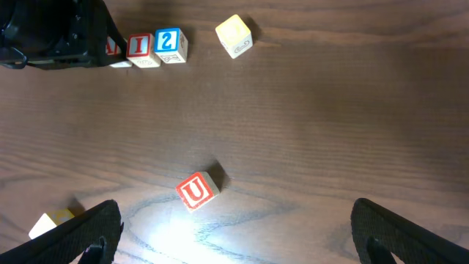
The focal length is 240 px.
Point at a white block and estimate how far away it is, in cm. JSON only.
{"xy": [141, 55], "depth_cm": 27.4}
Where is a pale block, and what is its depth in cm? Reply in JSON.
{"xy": [53, 218], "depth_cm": 26.7}
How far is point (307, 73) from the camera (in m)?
0.270
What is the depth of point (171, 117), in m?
0.289
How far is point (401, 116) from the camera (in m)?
0.246
